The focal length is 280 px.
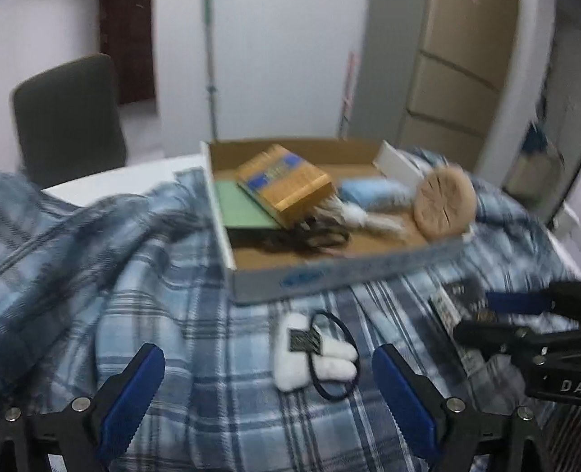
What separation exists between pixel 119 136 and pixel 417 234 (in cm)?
102.6

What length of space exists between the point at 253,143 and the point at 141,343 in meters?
0.24

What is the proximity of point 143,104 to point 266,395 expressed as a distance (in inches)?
160.39

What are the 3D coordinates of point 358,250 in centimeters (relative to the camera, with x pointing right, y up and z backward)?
(6.2, -1.3, -25.0)

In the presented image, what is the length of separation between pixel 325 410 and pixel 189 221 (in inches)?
7.40

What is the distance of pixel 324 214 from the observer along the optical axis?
257 mm

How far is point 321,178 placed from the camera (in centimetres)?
21.6

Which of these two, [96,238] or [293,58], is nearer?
[96,238]

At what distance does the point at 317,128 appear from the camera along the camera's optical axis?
55.55 inches

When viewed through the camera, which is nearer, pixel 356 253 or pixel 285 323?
pixel 285 323

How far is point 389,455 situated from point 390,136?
1152 millimetres

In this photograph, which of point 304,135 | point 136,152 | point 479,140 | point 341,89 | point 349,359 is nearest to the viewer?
point 349,359

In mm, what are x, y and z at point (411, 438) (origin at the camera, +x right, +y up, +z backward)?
(40, -61, -63)

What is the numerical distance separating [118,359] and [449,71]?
1.21 m

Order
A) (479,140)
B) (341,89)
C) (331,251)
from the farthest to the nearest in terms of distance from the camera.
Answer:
(341,89)
(479,140)
(331,251)

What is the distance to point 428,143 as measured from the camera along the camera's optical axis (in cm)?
101.5

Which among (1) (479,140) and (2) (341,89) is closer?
(1) (479,140)

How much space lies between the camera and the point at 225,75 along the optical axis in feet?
3.60

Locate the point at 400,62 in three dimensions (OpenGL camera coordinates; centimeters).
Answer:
(44.6, 69.8, -88.3)

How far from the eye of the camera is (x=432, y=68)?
78.7cm

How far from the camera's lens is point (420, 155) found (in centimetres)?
48.7

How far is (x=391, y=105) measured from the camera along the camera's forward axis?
101.0 cm

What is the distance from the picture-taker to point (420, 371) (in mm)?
164
